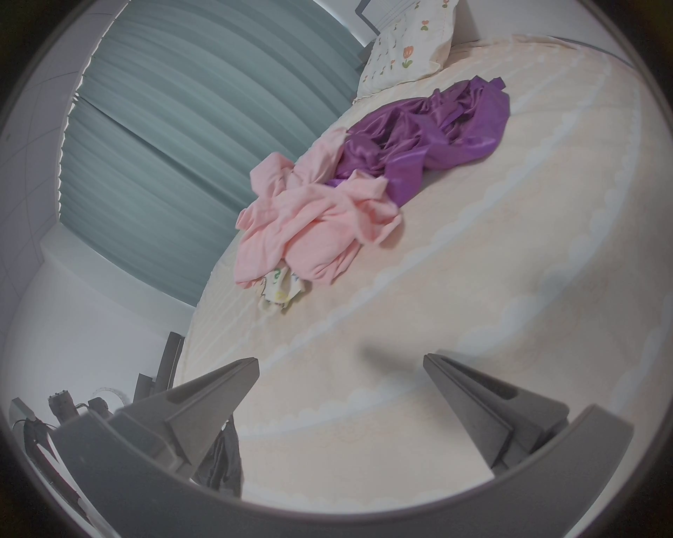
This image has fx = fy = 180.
Q1. Which is nearer to us in this shot, the spot at (x=270, y=126) or the spot at (x=435, y=182)?
A1. spot at (x=435, y=182)

Q2. Depth reading at the spot at (x=443, y=192)? (in cm) Leave out the unit.
A2. 14.7

Q3. What is the distance between the camera and the spot at (x=319, y=247)? (in cm) Leave out the unit.
A3. 19.0

Q4. Which is nearer to the camera, would you say: the spot at (x=212, y=171) or the spot at (x=307, y=383)?
A4. spot at (x=307, y=383)

Q5. Depth to the spot at (x=376, y=132), please. (in cm) Leave out the unit.
A5. 19.3

Q6. Checking: how far is the spot at (x=435, y=182) from the spot at (x=212, y=171)? (in cm) Leave out the unit.
A6. 163.9

